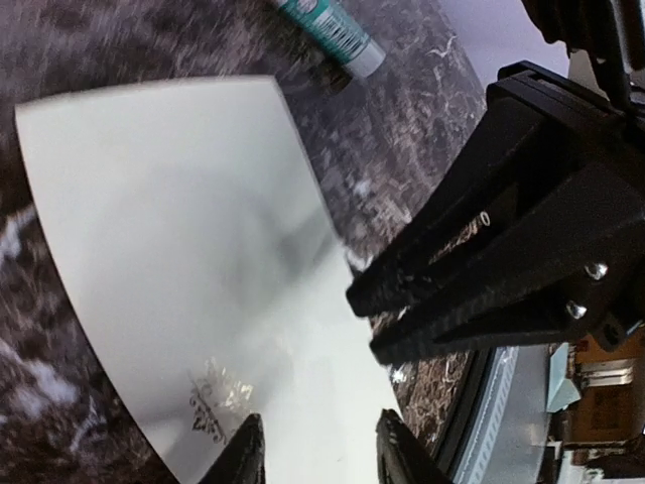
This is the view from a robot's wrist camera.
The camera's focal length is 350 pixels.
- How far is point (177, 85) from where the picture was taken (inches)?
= 4.4
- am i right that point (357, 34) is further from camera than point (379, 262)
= Yes
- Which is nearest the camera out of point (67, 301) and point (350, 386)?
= point (67, 301)
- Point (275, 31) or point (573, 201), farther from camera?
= point (275, 31)
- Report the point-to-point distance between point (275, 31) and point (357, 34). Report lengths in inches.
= 1.8
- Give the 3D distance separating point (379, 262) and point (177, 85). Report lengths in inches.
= 3.7
